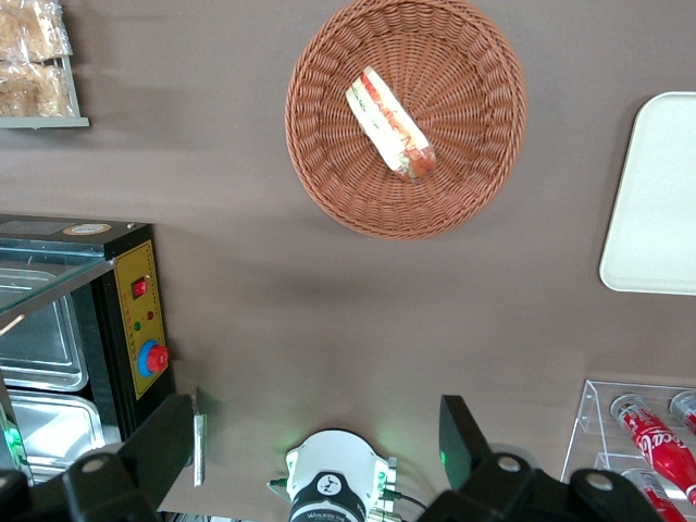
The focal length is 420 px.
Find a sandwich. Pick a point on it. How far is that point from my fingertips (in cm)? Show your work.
Where the fingertips would meet: pixel (319, 401), depth ≈ 16.3 cm
Sandwich: pixel (388, 121), depth ≈ 47.4 cm
Forward = object depth − fingertip depth = 47.4 − 16.3 = 31.1 cm
Right of the fingertips ≈ 5.5 cm
Down from the fingertips ≈ -21.6 cm
Straight-line distance = √(forward² + right² + down²) = √(31.1² + 5.5² + (-21.6)²) = 38.3 cm
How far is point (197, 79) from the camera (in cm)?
57.9
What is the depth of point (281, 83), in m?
0.569
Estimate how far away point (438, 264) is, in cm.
63.2
